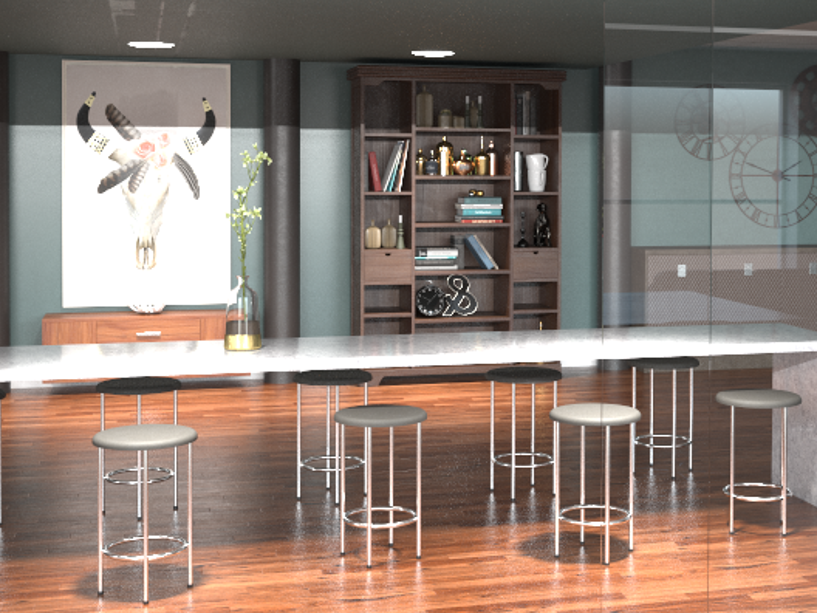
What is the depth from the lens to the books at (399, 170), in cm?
870.4
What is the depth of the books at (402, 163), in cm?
870.3
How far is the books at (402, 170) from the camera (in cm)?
870.7
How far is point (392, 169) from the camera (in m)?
8.639
